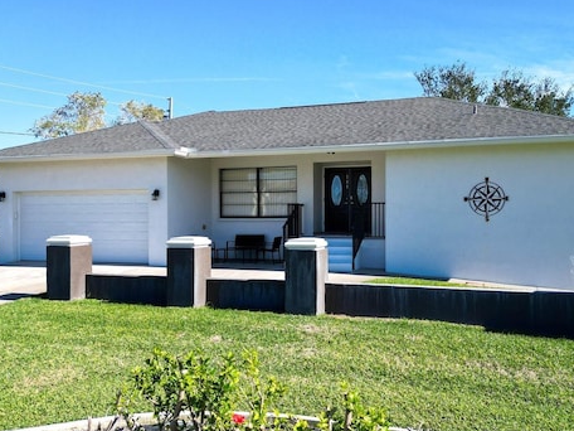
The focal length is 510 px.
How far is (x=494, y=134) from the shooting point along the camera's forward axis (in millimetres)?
11162

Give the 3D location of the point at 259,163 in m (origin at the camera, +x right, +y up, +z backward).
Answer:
(-0.79, 1.56, -15.32)

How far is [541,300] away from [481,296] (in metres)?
0.79

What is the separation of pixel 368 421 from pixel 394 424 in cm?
199

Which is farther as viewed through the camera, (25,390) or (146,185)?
(146,185)

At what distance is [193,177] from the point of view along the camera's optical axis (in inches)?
585

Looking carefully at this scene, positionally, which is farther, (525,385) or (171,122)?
(171,122)

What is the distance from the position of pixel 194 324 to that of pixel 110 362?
1663 mm

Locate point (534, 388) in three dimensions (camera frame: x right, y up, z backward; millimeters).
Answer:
(2481, -1736, -4984)

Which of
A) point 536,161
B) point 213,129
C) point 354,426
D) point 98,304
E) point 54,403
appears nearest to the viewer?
point 354,426

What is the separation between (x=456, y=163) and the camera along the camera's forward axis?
1161 centimetres

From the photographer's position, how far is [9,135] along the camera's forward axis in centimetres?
3058

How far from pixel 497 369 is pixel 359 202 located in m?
9.18

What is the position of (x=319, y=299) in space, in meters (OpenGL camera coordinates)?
(0.51, -1.31, -7.97)

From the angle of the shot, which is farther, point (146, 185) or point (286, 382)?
point (146, 185)

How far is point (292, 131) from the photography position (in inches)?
573

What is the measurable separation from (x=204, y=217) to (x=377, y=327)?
930cm

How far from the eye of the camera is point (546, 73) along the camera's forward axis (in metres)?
32.6

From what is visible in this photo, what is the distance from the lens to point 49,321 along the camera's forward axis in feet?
25.9

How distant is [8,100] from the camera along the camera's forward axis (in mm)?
32012

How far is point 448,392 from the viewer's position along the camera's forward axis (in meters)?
4.90

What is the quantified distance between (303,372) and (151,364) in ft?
8.97

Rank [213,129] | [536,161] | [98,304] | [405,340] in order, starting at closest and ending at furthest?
[405,340]
[98,304]
[536,161]
[213,129]
